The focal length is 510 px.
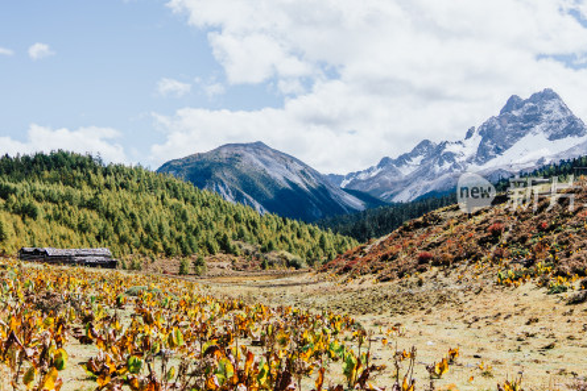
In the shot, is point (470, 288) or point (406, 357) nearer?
point (406, 357)

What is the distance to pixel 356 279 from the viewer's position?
40.3 m

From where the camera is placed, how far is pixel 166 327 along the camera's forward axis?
1046 cm

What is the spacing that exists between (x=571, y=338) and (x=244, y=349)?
11.5 metres

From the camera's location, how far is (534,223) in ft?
117

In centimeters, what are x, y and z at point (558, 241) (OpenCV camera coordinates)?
(1437, 258, 3054)

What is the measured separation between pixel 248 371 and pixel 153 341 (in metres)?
2.52

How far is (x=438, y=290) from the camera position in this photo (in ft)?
94.7

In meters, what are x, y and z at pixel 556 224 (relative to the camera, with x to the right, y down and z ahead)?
(15.69, 1.79, 33.65)

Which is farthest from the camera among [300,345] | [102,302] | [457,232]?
[457,232]

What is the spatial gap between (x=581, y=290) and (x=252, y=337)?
51.0 ft

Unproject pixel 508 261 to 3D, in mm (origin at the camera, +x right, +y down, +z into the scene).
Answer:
(11853, 3742, 30726)

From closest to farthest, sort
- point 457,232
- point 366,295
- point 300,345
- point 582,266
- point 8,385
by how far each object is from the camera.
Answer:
point 8,385 → point 300,345 → point 582,266 → point 366,295 → point 457,232

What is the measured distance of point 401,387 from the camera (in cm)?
729

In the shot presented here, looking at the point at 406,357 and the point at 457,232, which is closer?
the point at 406,357

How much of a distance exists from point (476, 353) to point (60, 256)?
50.7 meters

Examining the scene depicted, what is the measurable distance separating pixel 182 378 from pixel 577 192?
121ft

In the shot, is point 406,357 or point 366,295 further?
point 366,295

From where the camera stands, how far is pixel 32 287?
1481 cm

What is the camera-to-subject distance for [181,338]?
353 inches

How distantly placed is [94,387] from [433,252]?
34.2 meters

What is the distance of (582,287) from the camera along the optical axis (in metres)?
22.2

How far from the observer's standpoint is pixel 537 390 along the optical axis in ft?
31.0
